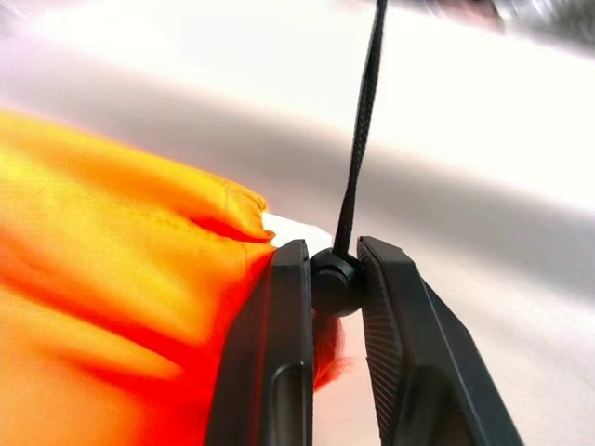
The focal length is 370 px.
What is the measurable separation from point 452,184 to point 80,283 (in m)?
0.170

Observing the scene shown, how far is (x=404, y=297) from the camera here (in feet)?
0.228

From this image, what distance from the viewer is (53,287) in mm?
83

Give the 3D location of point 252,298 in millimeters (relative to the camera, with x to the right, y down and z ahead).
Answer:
(-9, 15, 73)

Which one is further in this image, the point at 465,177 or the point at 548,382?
the point at 465,177

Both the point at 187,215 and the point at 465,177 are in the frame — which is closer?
the point at 187,215

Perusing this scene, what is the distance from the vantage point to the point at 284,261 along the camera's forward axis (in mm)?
81

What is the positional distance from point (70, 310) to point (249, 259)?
4.3 centimetres

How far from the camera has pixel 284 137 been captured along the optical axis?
0.634ft

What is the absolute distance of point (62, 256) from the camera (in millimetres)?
83

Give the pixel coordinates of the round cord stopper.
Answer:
[333,282]

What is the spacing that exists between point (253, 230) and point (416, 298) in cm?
4.7

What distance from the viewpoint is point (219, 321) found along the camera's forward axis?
3.44 inches

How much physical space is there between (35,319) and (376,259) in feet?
0.259

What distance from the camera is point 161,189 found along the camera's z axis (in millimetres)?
96

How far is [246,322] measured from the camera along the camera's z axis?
0.068 meters

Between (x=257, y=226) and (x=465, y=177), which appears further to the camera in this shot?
(x=465, y=177)

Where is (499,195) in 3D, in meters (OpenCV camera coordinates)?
(0.104, -0.015, 0.189)
